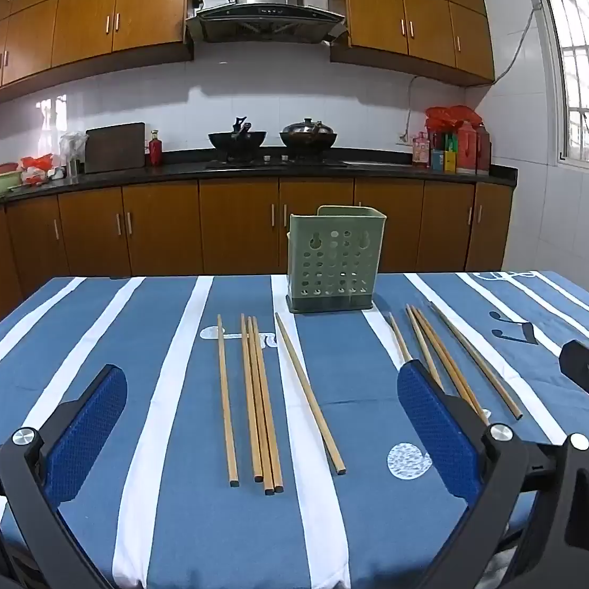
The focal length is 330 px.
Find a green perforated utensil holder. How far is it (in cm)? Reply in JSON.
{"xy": [335, 244], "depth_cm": 43.4}
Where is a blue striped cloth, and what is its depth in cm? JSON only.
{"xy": [156, 514], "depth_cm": 17.6}
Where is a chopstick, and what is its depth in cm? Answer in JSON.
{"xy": [288, 344], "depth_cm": 39.1}
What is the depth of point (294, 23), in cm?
140.7
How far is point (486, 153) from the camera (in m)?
1.73
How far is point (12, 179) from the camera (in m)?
1.60
